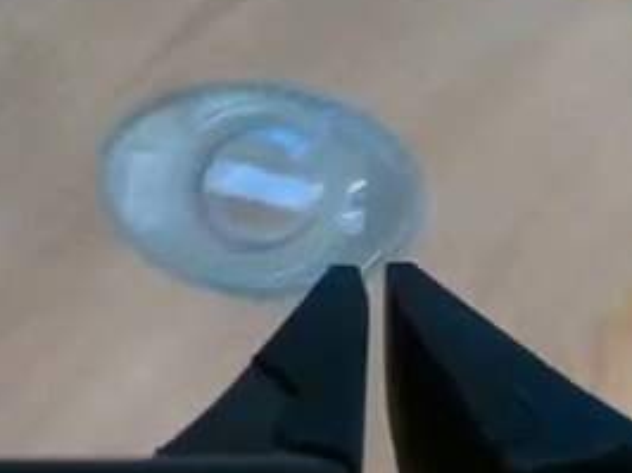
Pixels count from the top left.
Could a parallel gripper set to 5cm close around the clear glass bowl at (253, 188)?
No.
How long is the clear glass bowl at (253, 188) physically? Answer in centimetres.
9.2cm.
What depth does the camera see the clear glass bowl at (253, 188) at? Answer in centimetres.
22.7cm.
